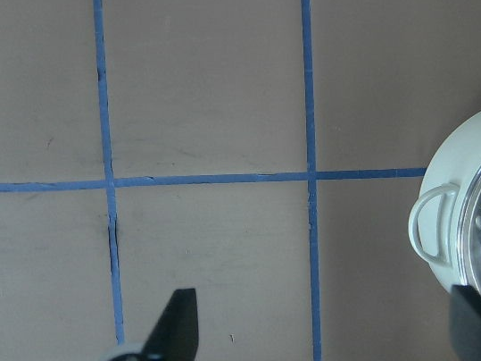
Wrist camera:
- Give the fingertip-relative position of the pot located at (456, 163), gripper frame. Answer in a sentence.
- The gripper-frame move from the fingertips to the pot located at (456, 163) is 14.4 centimetres to the right, 1.9 centimetres up and 22.5 centimetres forward.
